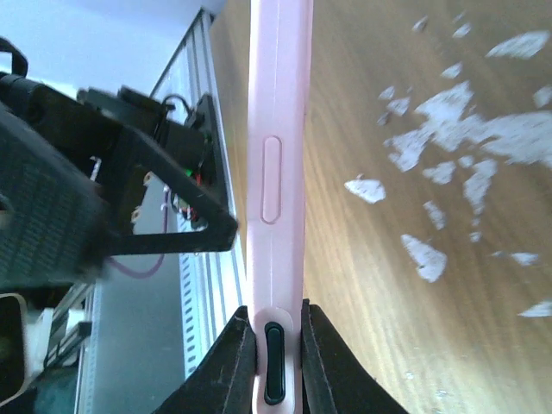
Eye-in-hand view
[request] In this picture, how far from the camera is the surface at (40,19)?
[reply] ~56.6 cm
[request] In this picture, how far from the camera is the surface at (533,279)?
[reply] ~16.0 cm
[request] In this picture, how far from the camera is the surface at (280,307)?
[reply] ~7.3 cm
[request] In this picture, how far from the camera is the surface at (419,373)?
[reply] ~18.9 cm
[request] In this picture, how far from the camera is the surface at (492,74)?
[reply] ~19.6 cm
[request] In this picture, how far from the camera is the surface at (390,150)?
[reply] ~23.7 cm
